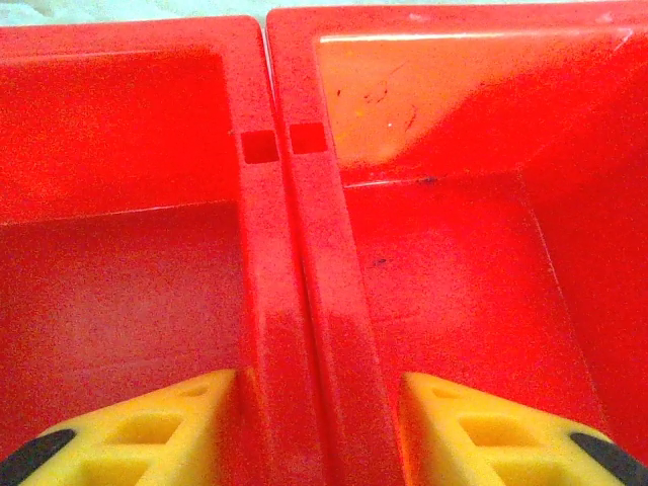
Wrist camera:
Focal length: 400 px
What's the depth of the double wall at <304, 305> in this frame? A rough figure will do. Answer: Approx. 7 centimeters
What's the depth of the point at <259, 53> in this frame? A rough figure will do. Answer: Approx. 9 centimeters
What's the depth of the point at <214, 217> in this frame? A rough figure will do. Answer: Approx. 15 centimeters
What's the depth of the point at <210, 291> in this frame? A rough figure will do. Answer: Approx. 14 centimeters
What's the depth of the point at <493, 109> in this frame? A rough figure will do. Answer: Approx. 13 centimeters
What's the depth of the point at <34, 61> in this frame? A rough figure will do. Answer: Approx. 8 centimeters
